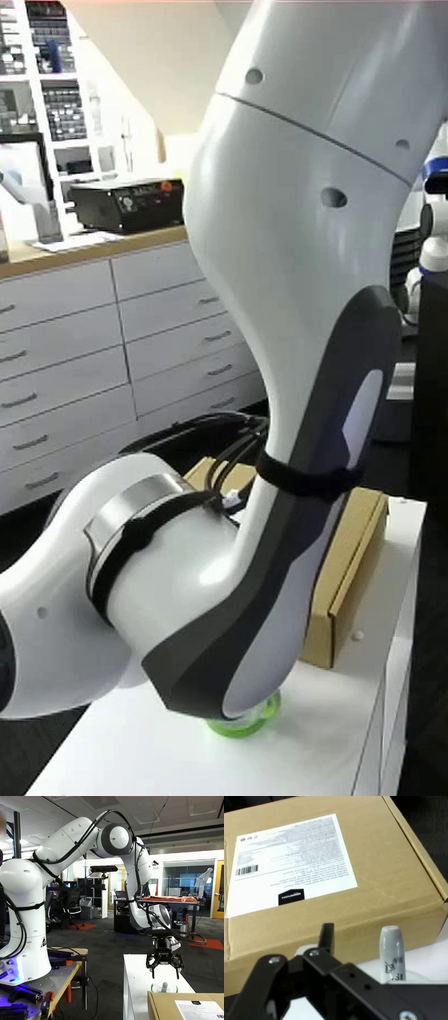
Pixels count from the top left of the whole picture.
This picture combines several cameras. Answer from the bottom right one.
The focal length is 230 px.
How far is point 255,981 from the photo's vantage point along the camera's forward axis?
9.6 cm

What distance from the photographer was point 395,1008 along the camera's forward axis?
7.2cm

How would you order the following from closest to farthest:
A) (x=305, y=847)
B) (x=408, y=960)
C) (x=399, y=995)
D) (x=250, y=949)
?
1. (x=399, y=995)
2. (x=250, y=949)
3. (x=408, y=960)
4. (x=305, y=847)

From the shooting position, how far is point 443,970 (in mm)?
250

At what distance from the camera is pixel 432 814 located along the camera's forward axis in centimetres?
139.7

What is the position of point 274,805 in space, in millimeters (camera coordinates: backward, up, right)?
(-353, 155, -92)

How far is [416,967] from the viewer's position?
0.257m

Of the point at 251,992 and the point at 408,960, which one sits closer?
the point at 251,992

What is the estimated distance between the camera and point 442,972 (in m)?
0.249

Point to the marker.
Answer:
(391,955)

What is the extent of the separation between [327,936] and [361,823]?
0.676ft

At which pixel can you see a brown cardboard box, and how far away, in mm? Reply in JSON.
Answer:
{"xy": [369, 836], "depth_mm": 276}

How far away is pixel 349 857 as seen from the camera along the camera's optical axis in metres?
0.260

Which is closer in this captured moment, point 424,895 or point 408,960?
point 424,895

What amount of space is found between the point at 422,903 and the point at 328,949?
12.3 centimetres

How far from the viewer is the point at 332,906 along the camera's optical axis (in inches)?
8.84

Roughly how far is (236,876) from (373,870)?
15.7cm

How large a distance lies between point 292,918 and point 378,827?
0.517 feet

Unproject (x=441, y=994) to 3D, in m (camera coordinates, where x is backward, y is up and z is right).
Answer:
(-0.088, -0.035, 0.042)
